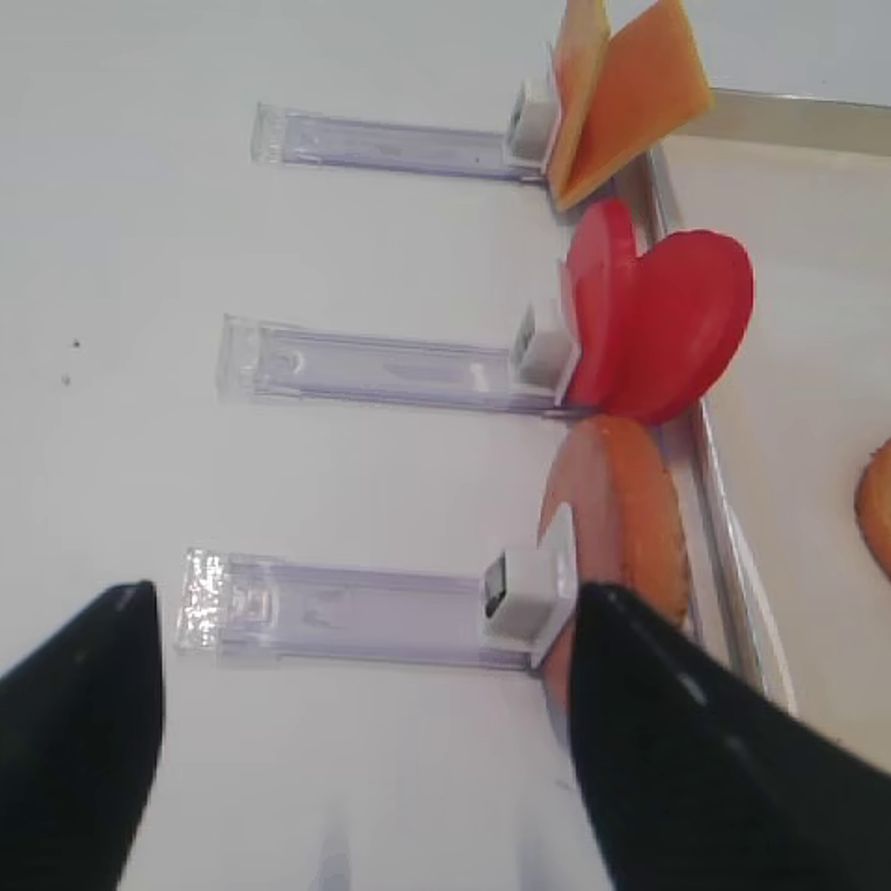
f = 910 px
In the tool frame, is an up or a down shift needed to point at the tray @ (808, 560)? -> down
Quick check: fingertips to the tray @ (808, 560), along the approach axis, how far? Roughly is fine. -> approx. 8in
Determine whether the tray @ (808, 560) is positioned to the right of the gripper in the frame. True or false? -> true
